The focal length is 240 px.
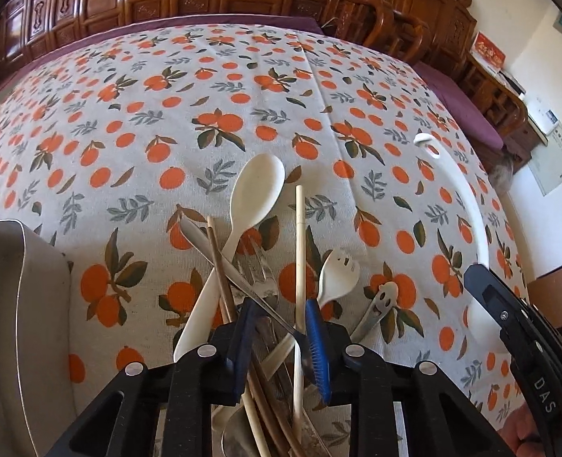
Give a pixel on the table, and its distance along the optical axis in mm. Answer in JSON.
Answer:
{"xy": [241, 94], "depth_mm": 236}

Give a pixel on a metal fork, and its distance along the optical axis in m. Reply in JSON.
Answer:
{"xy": [267, 289], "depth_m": 0.144}

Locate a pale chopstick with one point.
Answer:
(299, 252)

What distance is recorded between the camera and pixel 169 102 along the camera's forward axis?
0.702ft

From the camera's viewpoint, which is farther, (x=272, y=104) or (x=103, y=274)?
(x=272, y=104)

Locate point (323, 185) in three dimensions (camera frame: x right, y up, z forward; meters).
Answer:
(0.035, 0.035, 0.196)

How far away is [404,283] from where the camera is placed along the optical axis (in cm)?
17.1

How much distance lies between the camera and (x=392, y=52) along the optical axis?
572 millimetres

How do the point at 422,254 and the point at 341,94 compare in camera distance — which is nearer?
the point at 422,254

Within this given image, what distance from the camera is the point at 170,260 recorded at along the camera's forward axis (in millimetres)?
145

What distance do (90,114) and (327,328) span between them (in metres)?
0.311

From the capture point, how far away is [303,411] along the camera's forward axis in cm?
11.2

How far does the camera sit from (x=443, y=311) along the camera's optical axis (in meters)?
0.166

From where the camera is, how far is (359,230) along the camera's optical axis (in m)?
0.183

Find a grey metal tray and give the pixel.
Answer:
[23, 311]

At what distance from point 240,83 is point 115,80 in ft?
0.591

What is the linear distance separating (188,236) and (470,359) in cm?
26.1

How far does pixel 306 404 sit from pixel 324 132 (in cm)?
23.2

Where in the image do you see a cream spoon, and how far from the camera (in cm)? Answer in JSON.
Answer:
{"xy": [257, 193], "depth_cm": 17.0}

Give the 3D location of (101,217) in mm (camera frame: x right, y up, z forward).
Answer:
(-135, 10, 147)

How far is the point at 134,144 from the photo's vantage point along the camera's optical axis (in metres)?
0.182

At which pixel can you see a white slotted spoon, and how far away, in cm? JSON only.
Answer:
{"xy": [338, 272], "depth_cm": 14.4}

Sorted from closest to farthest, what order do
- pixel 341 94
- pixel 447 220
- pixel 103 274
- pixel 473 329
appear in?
1. pixel 103 274
2. pixel 473 329
3. pixel 447 220
4. pixel 341 94
